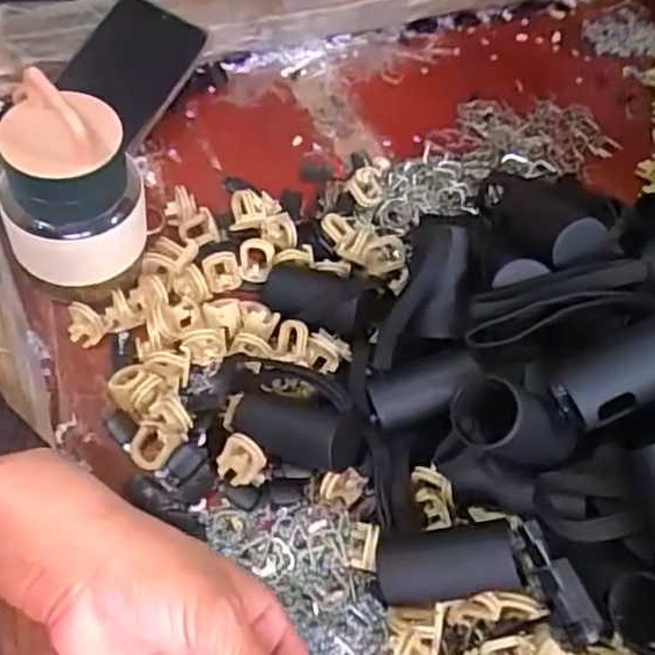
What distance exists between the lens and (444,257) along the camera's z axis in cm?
35.7

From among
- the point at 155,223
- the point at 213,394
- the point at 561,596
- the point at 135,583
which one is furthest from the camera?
the point at 155,223

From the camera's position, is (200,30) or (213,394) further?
(200,30)

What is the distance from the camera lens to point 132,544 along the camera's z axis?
0.804ft

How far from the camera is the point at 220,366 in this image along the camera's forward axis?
1.248ft

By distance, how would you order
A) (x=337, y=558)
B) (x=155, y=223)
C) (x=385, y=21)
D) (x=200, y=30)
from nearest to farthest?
(x=337, y=558) → (x=155, y=223) → (x=200, y=30) → (x=385, y=21)

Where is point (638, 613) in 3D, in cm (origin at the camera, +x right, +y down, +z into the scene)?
(12.8, 11.9, 29.8)

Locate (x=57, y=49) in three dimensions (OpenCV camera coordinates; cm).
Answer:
(-19.7, -20.3, 47.0)

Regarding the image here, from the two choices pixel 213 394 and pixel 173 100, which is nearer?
pixel 213 394

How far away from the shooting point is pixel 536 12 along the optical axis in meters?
0.621

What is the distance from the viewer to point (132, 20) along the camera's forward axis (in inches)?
19.25

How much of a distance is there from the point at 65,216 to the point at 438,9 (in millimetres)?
398

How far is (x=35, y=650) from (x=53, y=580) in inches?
2.94

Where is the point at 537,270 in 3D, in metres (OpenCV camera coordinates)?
(0.103, -0.029, 0.344)

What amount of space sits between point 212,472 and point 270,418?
4.5 cm

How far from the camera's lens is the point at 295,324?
39.1 cm

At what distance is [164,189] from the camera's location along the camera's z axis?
1.499 feet

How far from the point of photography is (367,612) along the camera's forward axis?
0.331 meters

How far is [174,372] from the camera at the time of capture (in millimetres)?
375

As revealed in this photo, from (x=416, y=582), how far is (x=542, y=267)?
0.531ft

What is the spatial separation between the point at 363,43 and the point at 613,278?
1.101 feet

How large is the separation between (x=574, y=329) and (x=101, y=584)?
0.243 meters
